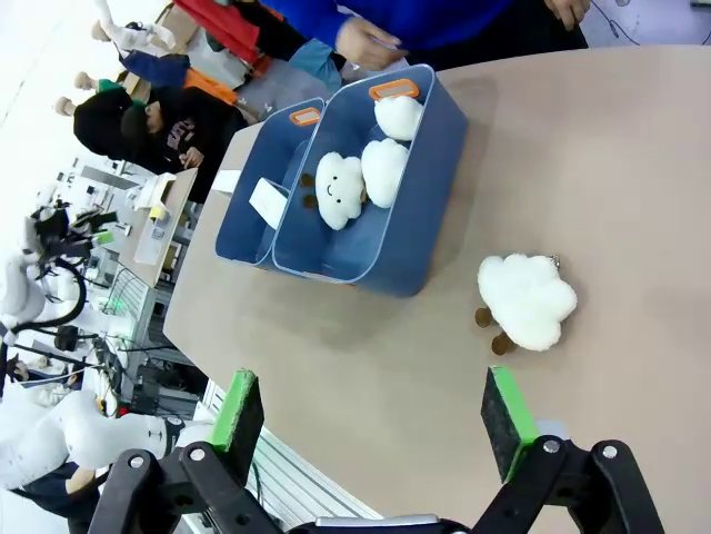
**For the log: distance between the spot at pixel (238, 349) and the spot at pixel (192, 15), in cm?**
193.7cm

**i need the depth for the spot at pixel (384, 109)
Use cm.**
48.7cm

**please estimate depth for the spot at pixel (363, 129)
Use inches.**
23.5in

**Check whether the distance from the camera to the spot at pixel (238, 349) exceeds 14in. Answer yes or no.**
yes

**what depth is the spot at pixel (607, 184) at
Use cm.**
33.6cm

